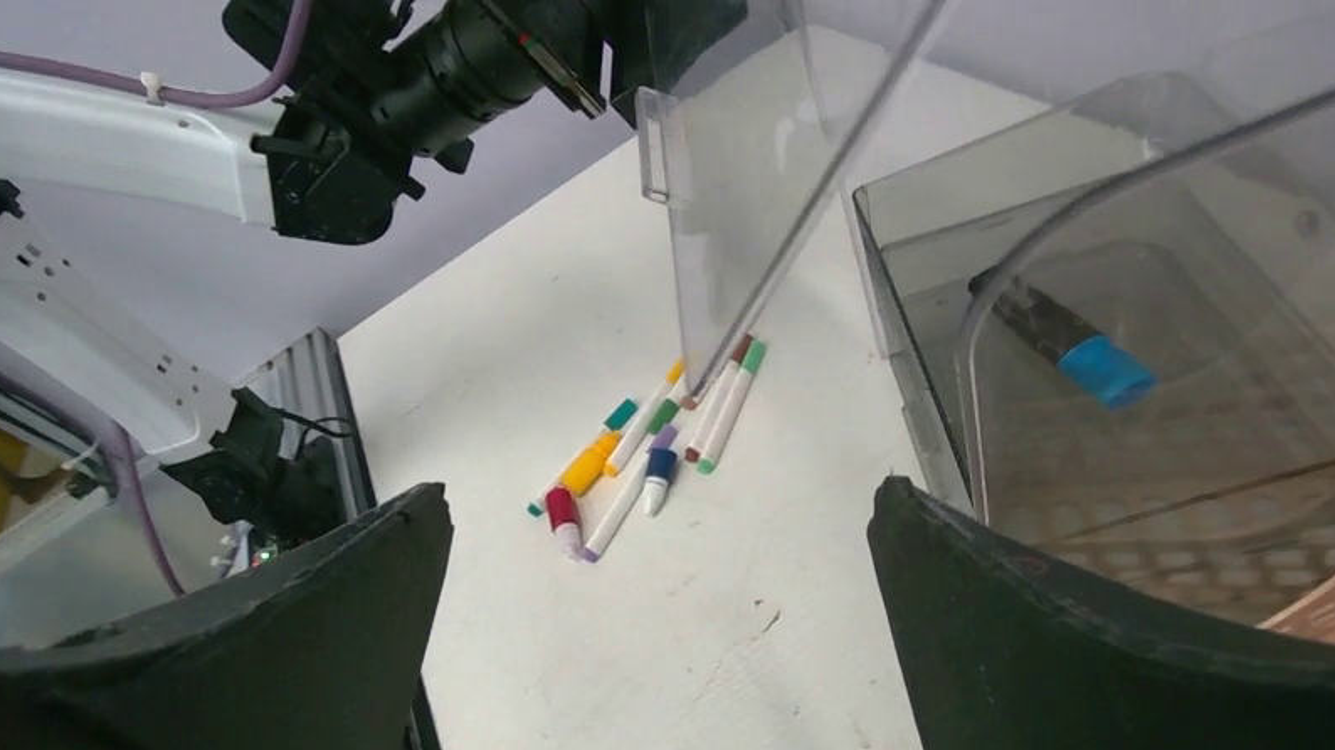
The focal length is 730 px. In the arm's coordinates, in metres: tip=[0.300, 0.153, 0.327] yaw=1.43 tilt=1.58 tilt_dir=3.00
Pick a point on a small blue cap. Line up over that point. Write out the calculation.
Small blue cap: at (663, 458)
Where the gripper would land: below the picture
Gap right in the picture ≈ -0.117 m
Gap up in the picture ≈ 0.241 m
Picture right, in the arm's axes = (cos(yaw), sin(yaw)) = (cos(1.43), sin(1.43)) = (0.140, 0.990)
Picture up, in the arm's axes = (-sin(yaw), cos(yaw)) = (-0.990, 0.140)
Move = gap right × picture right + gap up × picture up = -0.117 × (0.140, 0.990) + 0.241 × (-0.990, 0.140) = (-0.255, -0.082) m
Goal = tip + move = (0.300, 0.153) + (-0.255, -0.082) = (0.045, 0.071) m
Length of the move = √((-0.255)² + (-0.082)²) = 0.268 m
Lined up already (within 0.02 m)? 0.268 ≥ 0.02, so no
